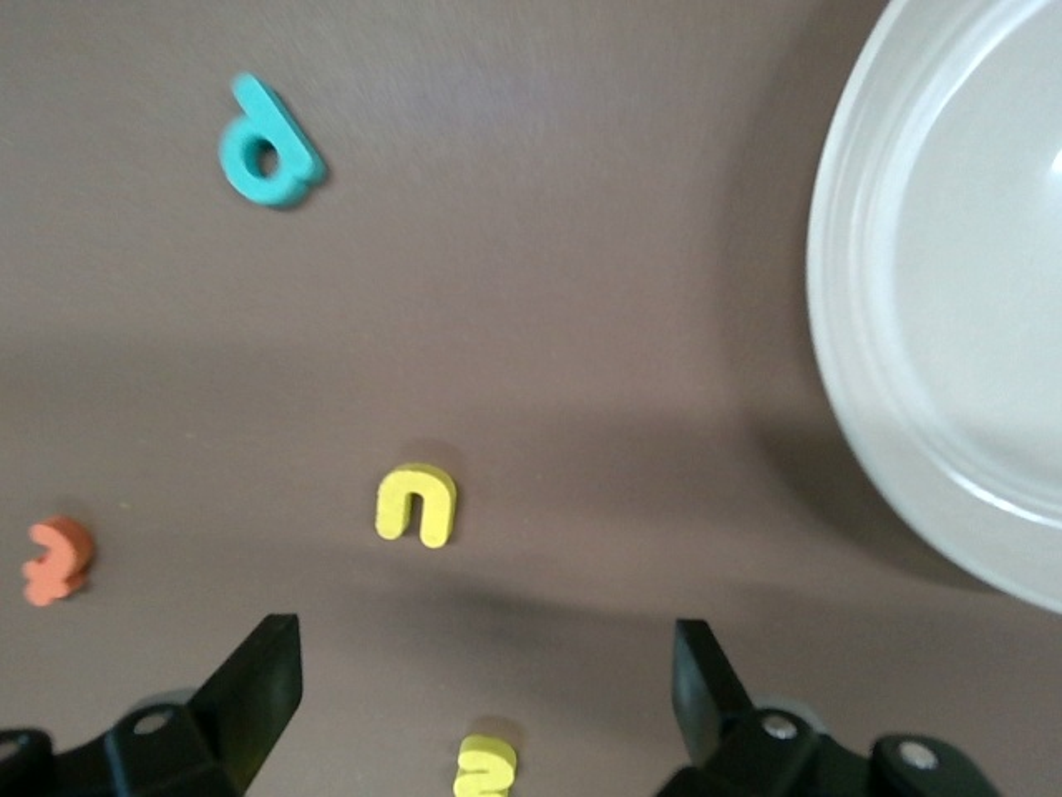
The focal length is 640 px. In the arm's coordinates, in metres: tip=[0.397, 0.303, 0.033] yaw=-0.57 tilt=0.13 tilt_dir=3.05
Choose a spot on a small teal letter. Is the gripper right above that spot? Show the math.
Small teal letter: at (267, 125)
Going straight down, the gripper lands at: (516, 562)
Error right in the image ≈ -0.066 m
Error up in the image ≈ 0.133 m
Image right, in the arm's axes = (cos(yaw), sin(yaw)) = (cos(-0.57), sin(-0.57)) = (0.842, -0.540)
Image up, in the arm's axes = (-sin(yaw), cos(yaw)) = (0.540, 0.842)
Move = error right × image right + error up × image up = -0.066 × (0.842, -0.540) + 0.133 × (0.540, 0.842) = (0.016, 0.148) m
New position = tip + move = (0.397, 0.303) + (0.016, 0.148) = (0.413, 0.451) m
Distance to move = √(0.016² + 0.148²) = 0.149 m
Lined up (within 0.02 m)? 0.149 ≥ 0.02, so no
